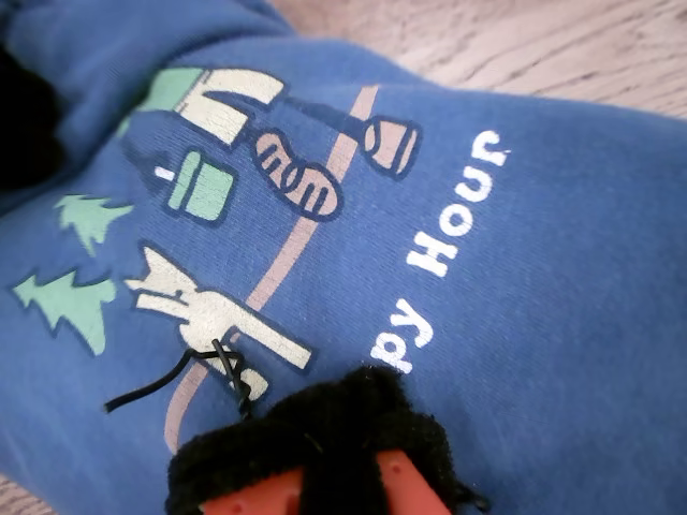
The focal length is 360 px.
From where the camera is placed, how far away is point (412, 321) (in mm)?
108

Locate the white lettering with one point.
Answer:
(446, 241)

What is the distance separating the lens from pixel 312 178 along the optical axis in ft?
0.41
